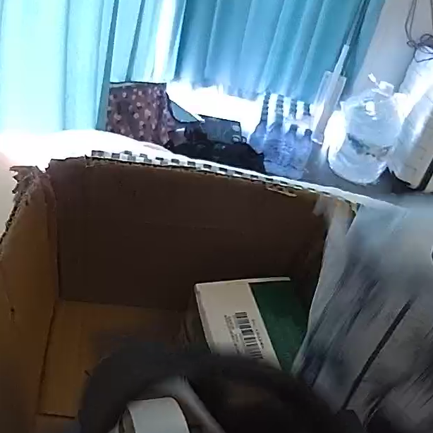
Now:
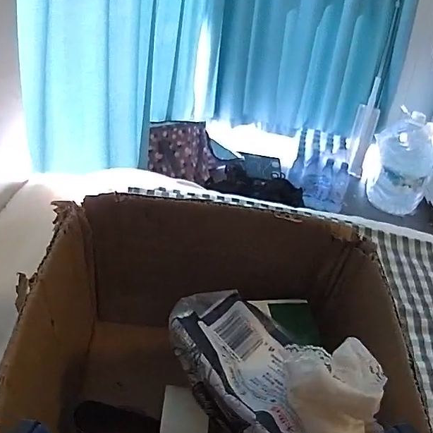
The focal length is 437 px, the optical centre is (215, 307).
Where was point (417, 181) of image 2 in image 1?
[381, 151]
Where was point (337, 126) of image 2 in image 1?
[301, 92]
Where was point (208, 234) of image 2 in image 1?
[189, 206]
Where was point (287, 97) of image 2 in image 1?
[251, 61]
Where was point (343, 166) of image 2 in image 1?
[306, 132]
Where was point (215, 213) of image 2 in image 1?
[199, 182]
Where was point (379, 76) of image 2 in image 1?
[348, 44]
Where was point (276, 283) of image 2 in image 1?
[259, 259]
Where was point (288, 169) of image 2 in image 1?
[249, 133]
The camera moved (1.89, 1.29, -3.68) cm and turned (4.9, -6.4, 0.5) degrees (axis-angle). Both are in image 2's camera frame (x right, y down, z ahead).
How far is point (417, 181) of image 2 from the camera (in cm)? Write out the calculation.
Same point in image 1: (381, 151)
Lens distortion: too large to triangulate
Estimated depth ≈ 164.6 cm
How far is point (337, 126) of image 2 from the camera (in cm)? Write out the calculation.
Same point in image 1: (301, 92)
Lens distortion: too large to triangulate
Estimated depth ≈ 196.2 cm
